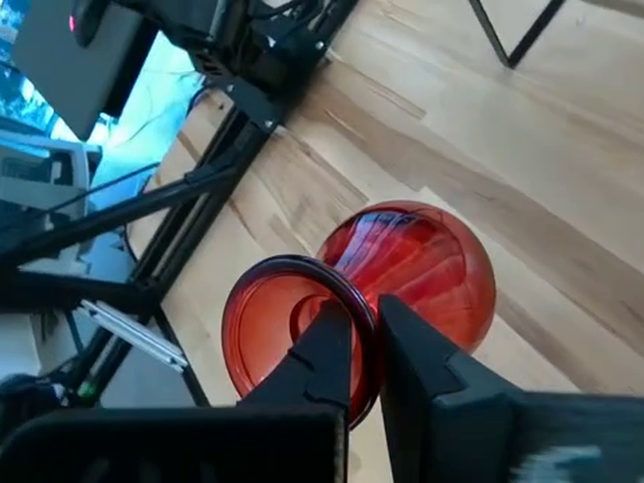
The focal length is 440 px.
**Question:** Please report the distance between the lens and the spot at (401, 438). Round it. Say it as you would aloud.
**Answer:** Seven centimetres.

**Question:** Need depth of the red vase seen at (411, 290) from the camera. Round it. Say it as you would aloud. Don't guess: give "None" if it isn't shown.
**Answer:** Thirteen centimetres.

